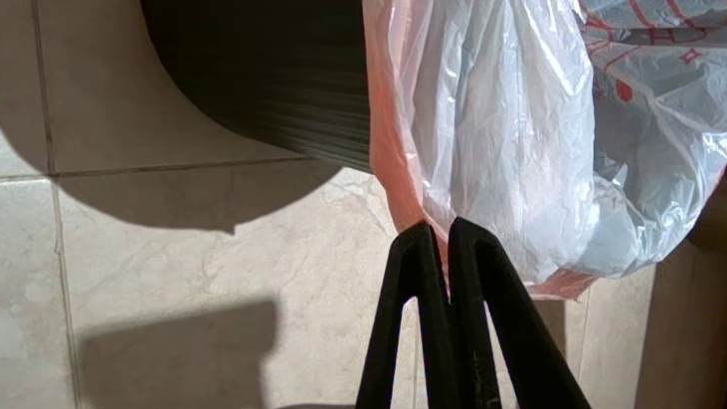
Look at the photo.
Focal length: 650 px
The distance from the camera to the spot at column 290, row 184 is 19 inches.
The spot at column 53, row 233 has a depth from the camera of 15 inches.
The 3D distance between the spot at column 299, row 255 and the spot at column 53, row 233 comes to 7 inches.
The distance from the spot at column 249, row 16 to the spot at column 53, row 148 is 6 inches.
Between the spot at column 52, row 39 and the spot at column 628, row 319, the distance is 30 inches.
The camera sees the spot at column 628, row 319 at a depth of 34 inches.
